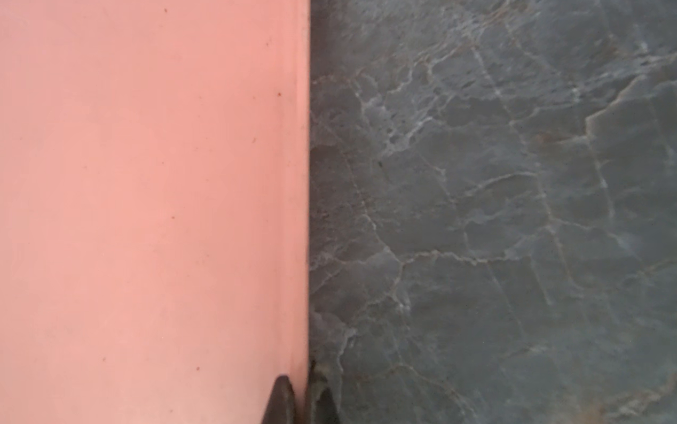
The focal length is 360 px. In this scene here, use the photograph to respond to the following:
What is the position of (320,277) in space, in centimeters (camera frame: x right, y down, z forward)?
(-0.6, 1.8, 10.8)

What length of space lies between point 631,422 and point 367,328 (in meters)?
0.069

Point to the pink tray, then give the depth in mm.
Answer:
[52,162], 105 mm

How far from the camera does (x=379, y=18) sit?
0.104m

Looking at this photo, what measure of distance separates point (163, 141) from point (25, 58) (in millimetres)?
55

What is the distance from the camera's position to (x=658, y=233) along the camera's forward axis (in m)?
0.102

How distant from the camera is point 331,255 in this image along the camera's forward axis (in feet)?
0.353

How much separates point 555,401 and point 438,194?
0.059 m

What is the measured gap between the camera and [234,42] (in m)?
0.102

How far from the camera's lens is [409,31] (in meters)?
0.103

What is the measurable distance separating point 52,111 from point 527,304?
0.150 m

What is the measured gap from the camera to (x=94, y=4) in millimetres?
101

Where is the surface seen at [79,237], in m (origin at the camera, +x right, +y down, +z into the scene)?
(-0.081, 0.007, 0.105)

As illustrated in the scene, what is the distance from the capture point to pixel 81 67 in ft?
0.337

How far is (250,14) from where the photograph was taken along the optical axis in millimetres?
101
